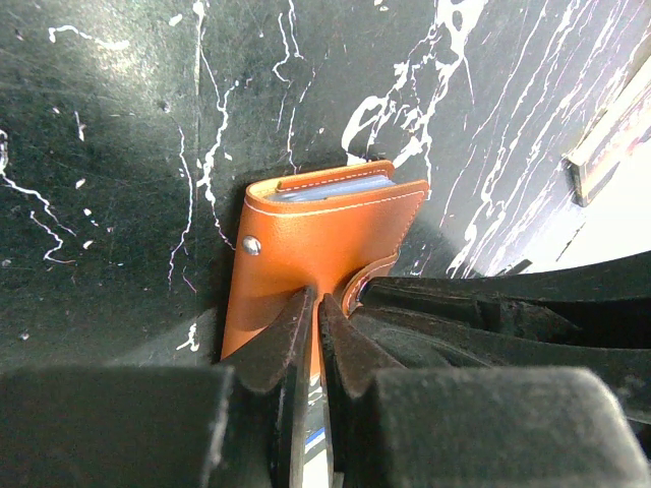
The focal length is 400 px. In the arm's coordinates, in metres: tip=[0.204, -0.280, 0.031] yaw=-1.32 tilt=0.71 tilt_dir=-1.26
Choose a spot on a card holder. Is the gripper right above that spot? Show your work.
Card holder: pixel (327, 244)
Where the gripper would land: (285, 270)
Offset right in the image ≈ 0.007 m
Offset up in the image ≈ 0.024 m
Image right, in the arm's axes = (cos(yaw), sin(yaw)) = (cos(-1.32), sin(-1.32)) = (0.248, -0.969)
Image up, in the arm's axes = (-sin(yaw), cos(yaw)) = (0.969, 0.248)
Move = offset right × image right + offset up × image up = 0.007 × (0.248, -0.969) + 0.024 × (0.969, 0.248) = (0.025, -0.001) m
Goal = tip + move = (0.204, -0.280) + (0.025, -0.001) = (0.229, -0.281) m
Distance to move = √(0.025² + (-0.001)²) = 0.025 m
Lined up (within 0.02 m)? 0.025 ≥ 0.02, so no
